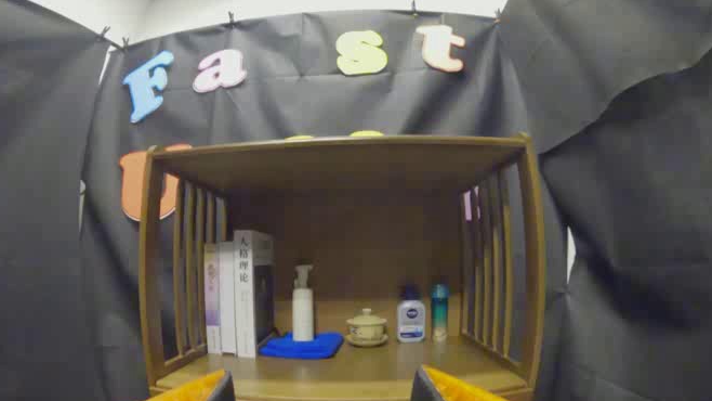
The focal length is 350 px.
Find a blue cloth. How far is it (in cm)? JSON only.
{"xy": [282, 347], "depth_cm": 63.6}
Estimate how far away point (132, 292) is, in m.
1.118
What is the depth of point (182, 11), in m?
1.814
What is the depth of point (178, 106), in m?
1.234
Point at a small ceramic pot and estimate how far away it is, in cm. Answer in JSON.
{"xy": [365, 325], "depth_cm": 68.7}
